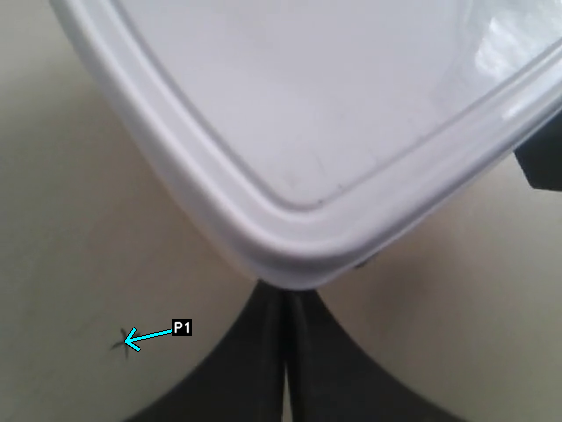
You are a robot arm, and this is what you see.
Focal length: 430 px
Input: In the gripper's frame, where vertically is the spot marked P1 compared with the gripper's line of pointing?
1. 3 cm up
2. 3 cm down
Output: 2
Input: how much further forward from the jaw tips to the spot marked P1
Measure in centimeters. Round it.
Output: 2 cm.
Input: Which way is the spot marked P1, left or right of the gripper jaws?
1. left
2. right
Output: 1
